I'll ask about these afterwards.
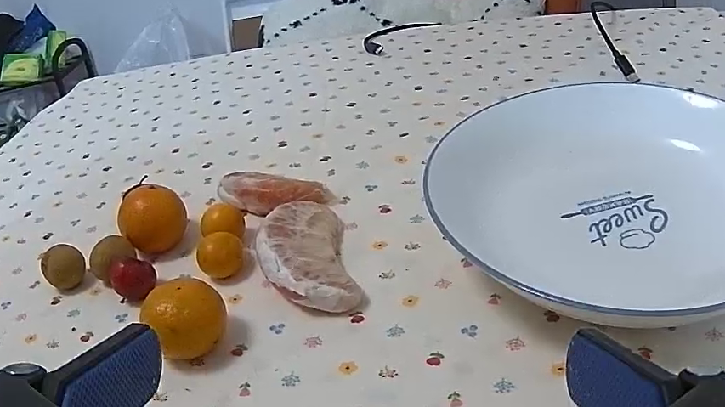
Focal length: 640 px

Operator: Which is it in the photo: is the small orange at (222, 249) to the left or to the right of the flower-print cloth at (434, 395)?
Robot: left
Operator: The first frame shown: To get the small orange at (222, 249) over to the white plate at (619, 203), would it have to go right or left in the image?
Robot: right
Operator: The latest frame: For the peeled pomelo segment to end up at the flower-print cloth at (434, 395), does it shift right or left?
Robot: right
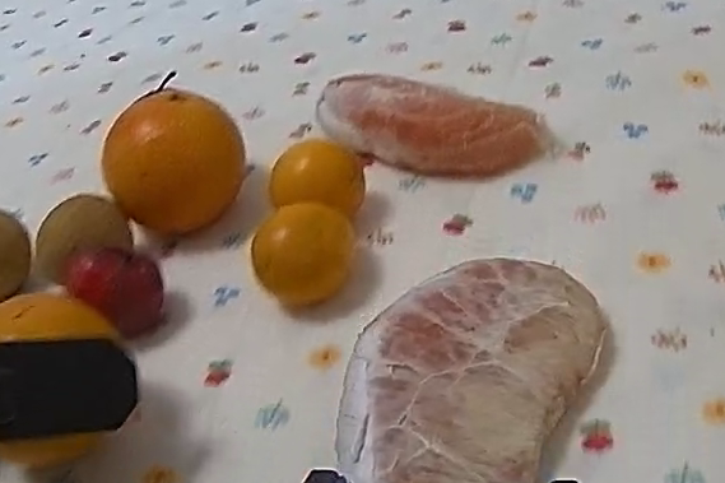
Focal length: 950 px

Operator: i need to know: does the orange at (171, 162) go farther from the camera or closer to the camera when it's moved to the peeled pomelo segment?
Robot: closer
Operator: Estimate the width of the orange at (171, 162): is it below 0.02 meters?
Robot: nope
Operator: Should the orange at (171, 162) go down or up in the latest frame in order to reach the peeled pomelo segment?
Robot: down
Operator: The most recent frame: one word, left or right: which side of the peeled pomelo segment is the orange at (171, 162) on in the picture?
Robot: left
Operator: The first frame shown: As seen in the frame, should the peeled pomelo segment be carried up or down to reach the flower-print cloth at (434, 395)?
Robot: down
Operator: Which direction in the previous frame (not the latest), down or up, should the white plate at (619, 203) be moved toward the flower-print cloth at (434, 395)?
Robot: down
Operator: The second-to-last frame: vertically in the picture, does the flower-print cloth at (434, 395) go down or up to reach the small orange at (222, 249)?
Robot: up
